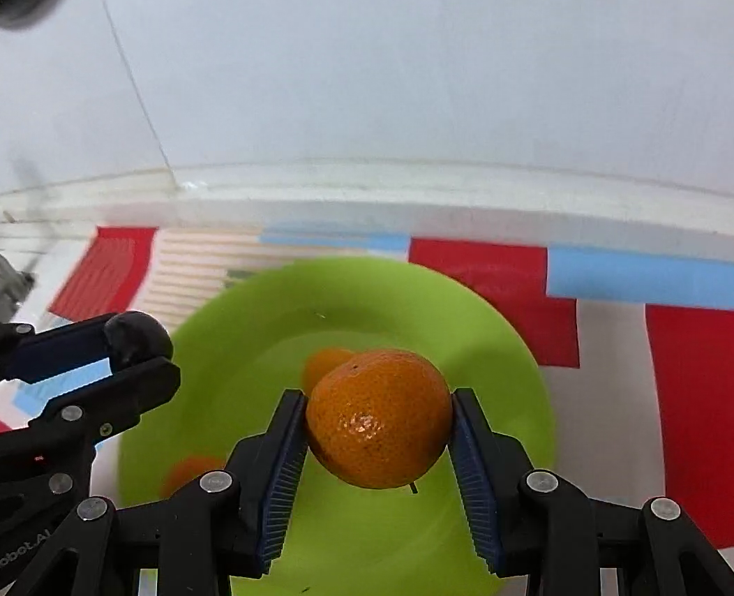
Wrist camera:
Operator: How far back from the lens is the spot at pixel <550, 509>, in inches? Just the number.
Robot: 2.6
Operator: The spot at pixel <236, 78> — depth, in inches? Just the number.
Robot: 8.9
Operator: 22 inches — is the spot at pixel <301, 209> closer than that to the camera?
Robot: Yep.
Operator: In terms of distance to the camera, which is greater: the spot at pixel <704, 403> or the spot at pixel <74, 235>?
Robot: spot at pixel <74, 235>
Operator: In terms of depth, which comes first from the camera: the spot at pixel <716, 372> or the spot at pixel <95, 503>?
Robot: spot at pixel <95, 503>
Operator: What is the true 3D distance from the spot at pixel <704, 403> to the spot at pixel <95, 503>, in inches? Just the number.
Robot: 10.3
